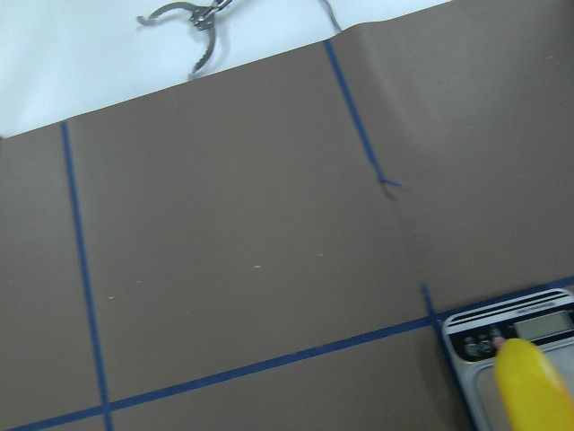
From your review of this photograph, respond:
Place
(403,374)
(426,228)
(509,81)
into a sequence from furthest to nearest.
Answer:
(509,81)
(426,228)
(403,374)

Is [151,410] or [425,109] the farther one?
[425,109]

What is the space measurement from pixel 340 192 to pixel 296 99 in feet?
0.473

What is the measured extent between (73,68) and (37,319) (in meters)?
0.375

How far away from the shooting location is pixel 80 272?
1.761 ft

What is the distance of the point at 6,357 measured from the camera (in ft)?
1.712

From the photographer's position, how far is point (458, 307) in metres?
0.468

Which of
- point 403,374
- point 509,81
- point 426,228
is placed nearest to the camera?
point 403,374

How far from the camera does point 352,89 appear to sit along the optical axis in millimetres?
552

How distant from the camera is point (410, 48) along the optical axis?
21.93 inches

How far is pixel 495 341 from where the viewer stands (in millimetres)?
432

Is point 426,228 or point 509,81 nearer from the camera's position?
point 426,228

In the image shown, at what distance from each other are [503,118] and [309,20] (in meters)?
0.303

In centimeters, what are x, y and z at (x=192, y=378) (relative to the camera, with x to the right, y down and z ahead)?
(-11.1, 18.9, 48.8)

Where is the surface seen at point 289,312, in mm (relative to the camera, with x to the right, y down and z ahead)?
(3, 112, 491)

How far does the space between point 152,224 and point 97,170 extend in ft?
0.383

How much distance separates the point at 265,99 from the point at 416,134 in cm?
20.5

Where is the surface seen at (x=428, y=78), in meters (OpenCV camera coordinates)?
(0.184, -0.181, 0.543)

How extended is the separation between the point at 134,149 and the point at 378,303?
14.99 inches

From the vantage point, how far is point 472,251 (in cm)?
48.1

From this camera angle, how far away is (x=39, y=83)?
640 millimetres

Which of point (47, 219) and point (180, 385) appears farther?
point (47, 219)

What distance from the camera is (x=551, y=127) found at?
506 mm
